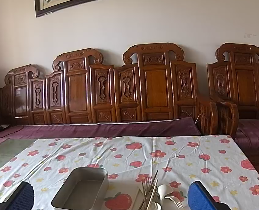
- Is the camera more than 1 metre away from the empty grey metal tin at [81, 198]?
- No.
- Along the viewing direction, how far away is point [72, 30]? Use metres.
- Its depth is about 1.68 metres.
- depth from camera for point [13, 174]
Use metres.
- Maybe 0.65 metres.
